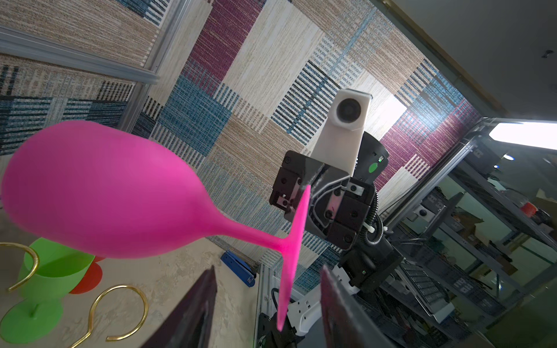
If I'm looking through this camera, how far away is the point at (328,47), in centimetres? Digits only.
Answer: 62.1
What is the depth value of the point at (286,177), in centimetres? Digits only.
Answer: 22.5
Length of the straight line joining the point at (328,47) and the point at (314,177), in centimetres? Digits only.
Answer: 60.3
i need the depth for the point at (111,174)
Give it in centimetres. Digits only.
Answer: 10.8
